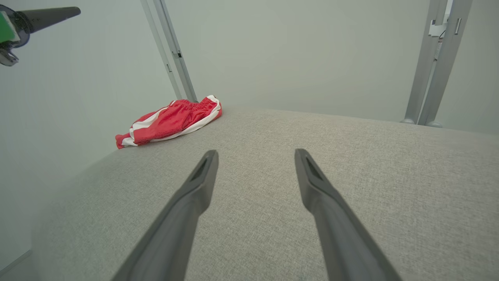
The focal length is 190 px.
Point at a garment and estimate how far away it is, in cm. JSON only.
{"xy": [184, 116], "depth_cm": 42.8}
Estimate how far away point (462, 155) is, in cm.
23.6
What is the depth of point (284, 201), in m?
0.225
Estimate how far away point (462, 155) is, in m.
0.236
